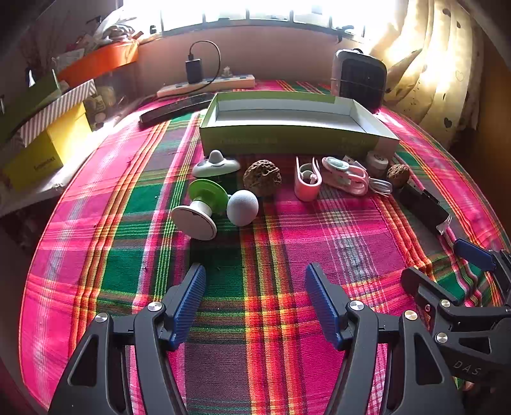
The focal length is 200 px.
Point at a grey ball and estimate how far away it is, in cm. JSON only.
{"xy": [242, 207], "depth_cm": 13.9}
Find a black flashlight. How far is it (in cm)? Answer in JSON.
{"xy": [421, 204], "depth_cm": 14.3}
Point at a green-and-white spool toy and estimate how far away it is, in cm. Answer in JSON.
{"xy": [200, 209], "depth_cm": 12.5}
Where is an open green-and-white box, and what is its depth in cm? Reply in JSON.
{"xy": [287, 134], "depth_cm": 18.8}
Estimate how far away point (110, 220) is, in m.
0.152
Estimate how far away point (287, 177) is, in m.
0.184
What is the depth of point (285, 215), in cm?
15.4
